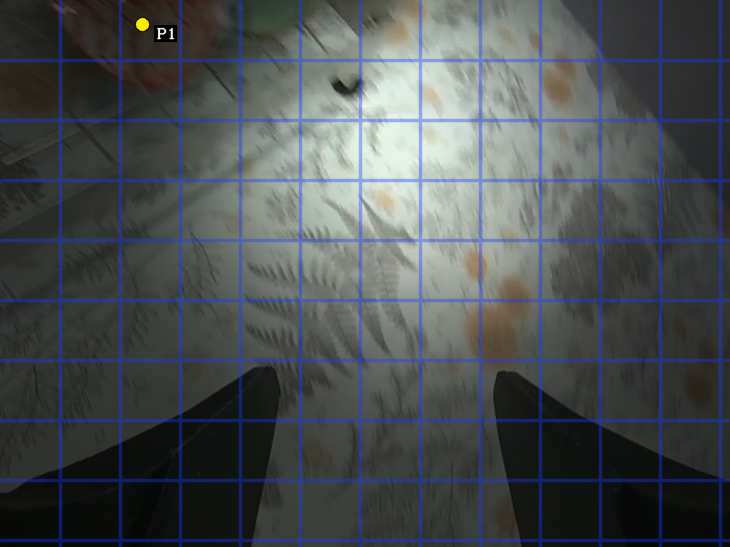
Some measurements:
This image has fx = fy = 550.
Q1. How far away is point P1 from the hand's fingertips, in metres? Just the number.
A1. 0.240

